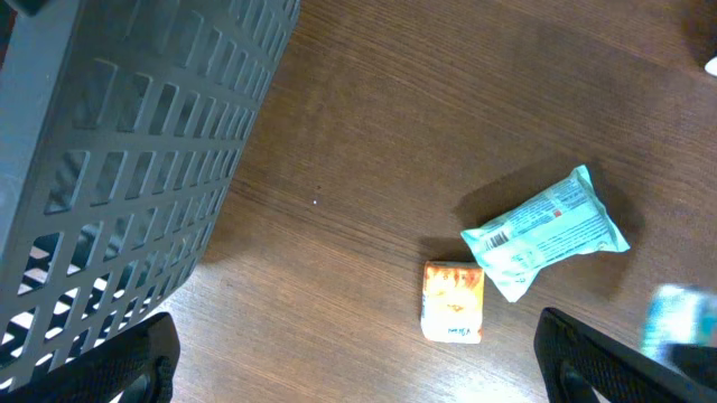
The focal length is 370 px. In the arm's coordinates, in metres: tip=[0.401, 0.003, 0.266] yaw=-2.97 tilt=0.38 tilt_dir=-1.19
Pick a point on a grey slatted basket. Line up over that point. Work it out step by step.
Grey slatted basket: pixel (136, 76)
Where the gripper would land: (382, 214)
Gap right in the picture ≈ -0.099 m
Gap up in the picture ≈ 0.081 m
Picture right, in the arm's axes = (cos(yaw), sin(yaw)) = (cos(-2.97), sin(-2.97)) = (-0.985, -0.171)
Picture up, in the arm's axes = (-sin(yaw), cos(yaw)) = (0.171, -0.985)
Move = gap right * picture right + gap up * picture up = -0.099 * (-0.985, -0.171) + 0.081 * (0.171, -0.985) = (0.111, -0.063) m
New position = tip + move = (0.401, 0.003) + (0.111, -0.063) = (0.512, -0.060) m
Length of the move = sqrt(0.111^2 + (-0.063)^2) = 0.128 m
Lined up before the move (within 0.02 m)? 0.128 >= 0.02, so no
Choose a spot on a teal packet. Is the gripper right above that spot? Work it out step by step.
Teal packet: pixel (561, 225)
Where the gripper would land: (382, 214)
Gap right in the picture ≈ 0.157 m
Gap up in the picture ≈ -0.003 m
Picture right, in the arm's axes = (cos(yaw), sin(yaw)) = (cos(-2.97), sin(-2.97)) = (-0.985, -0.171)
Picture up, in the arm's axes = (-sin(yaw), cos(yaw)) = (0.171, -0.985)
Move = gap right * picture right + gap up * picture up = 0.157 * (-0.985, -0.171) + (-0.003) * (0.171, -0.985) = (-0.155, -0.024) m
New position = tip + move = (0.401, 0.003) + (-0.155, -0.024) = (0.246, -0.021) m
Length of the move = sqrt((-0.155)^2 + (-0.024)^2) = 0.157 m
Lined up (within 0.02 m)? 0.157 >= 0.02, so no
